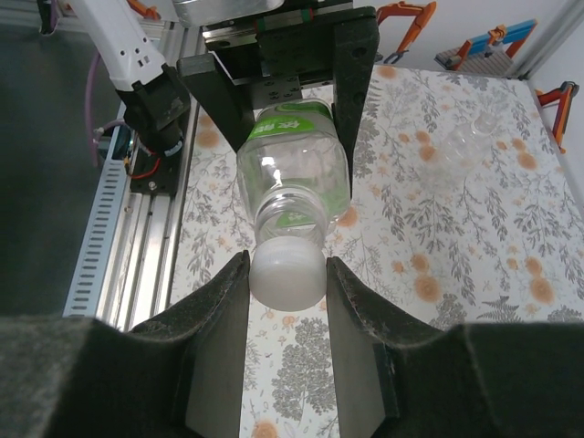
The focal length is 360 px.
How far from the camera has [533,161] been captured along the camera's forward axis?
699 millimetres

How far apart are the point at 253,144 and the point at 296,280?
7.9 centimetres

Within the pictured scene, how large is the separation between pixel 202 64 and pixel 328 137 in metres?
0.07

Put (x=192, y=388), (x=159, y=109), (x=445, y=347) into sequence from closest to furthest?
(x=445, y=347) < (x=192, y=388) < (x=159, y=109)

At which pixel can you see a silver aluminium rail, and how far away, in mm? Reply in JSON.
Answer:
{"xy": [164, 256], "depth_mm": 522}

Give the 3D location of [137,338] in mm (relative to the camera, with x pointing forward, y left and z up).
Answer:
(42, 18, -14)

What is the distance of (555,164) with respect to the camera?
70.3 cm

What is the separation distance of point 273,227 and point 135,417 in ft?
0.40

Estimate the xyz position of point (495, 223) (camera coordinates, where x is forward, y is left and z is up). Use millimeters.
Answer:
(621, -350, -10)

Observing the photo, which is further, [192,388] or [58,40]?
[58,40]

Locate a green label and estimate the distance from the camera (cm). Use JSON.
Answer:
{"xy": [281, 125], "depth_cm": 19.3}

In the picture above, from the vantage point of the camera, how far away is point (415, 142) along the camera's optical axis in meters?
0.68

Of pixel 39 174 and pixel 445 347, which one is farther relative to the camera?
pixel 39 174

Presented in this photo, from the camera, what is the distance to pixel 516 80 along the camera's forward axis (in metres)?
0.81

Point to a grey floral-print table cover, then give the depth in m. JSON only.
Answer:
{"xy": [438, 274], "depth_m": 0.563}

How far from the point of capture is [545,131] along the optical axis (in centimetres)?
74.1

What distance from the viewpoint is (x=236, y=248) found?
54.0cm

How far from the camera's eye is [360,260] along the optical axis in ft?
1.83

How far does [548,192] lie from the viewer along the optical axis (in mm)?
669

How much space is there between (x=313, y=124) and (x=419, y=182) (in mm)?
493

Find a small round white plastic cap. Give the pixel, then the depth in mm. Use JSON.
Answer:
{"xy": [288, 270], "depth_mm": 143}
